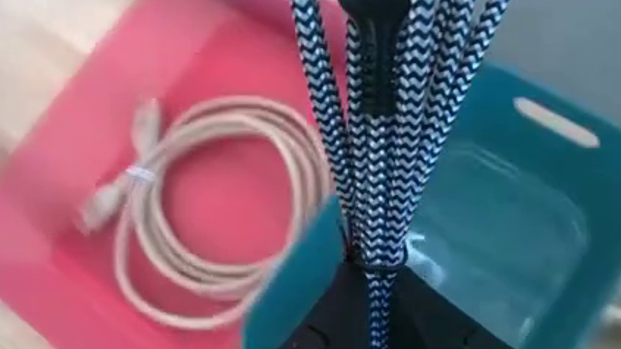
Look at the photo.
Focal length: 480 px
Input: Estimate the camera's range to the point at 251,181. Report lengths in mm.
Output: 344mm
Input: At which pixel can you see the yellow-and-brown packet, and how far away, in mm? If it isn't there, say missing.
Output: missing
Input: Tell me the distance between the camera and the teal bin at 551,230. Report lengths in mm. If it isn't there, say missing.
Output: 289mm
